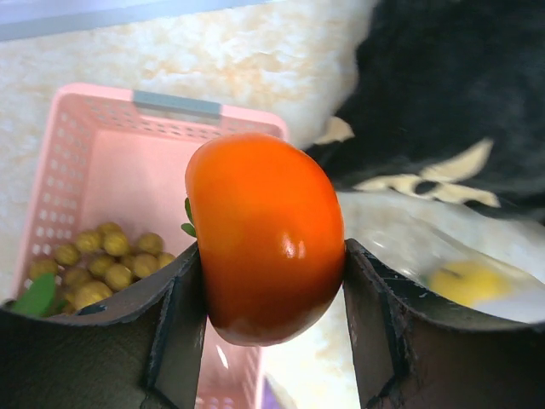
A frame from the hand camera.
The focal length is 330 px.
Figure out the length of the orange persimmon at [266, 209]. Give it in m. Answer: 0.078 m
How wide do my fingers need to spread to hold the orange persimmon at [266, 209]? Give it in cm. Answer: 5.3 cm
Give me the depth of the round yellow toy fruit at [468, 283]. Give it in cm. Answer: 35.2 cm
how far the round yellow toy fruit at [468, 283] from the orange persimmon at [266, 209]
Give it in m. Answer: 0.330 m
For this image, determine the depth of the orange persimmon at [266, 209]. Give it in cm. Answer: 10.9 cm
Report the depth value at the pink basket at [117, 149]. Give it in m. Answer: 0.364 m
